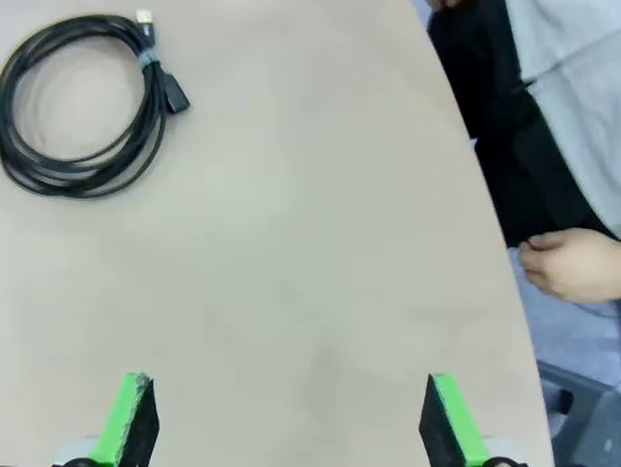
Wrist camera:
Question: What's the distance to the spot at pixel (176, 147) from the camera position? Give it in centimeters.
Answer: approximately 36 cm

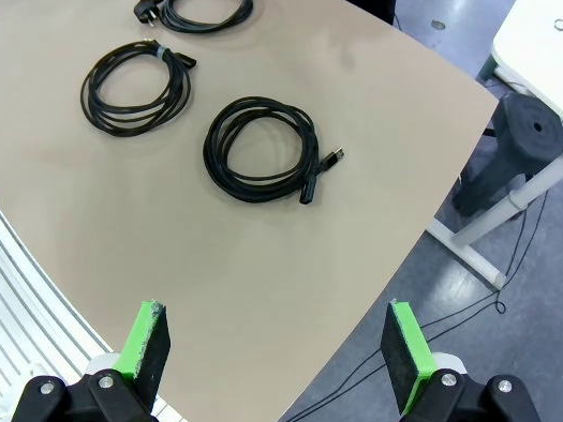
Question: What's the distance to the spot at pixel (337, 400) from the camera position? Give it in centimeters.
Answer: approximately 117 cm

